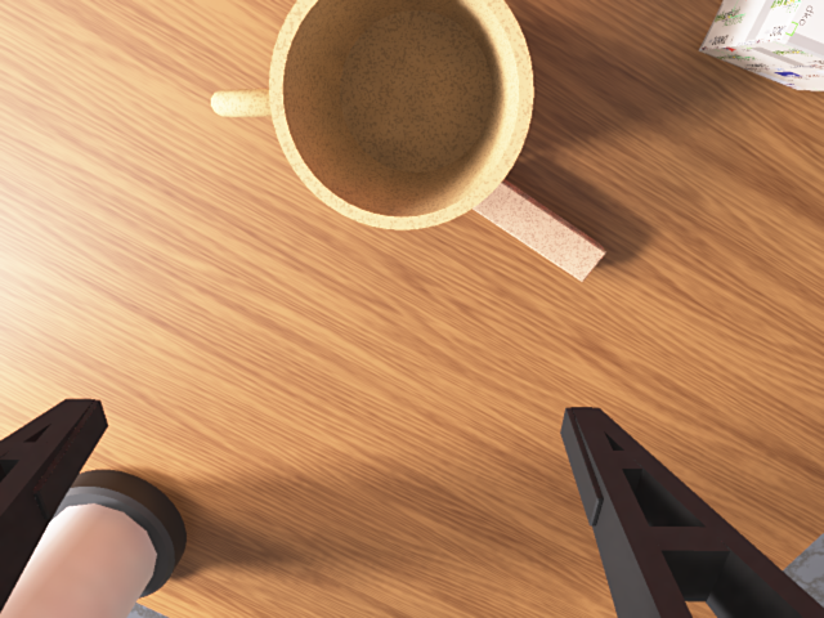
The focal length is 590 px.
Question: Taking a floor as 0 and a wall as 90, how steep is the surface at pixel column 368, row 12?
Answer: about 83°

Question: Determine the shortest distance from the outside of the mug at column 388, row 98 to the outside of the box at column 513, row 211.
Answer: about 0.9 cm

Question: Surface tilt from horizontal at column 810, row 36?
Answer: about 0°

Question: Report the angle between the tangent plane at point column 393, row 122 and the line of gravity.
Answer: about 90°

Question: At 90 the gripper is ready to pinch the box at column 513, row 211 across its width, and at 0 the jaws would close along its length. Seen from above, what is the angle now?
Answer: about 31°

